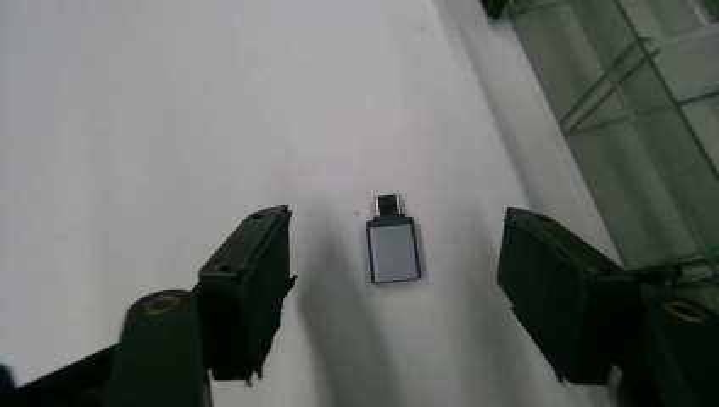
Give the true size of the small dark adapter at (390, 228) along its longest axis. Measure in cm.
2.7 centimeters.
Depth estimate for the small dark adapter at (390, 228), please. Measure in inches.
4.3 inches.
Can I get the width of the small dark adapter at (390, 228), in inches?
0.5 inches.
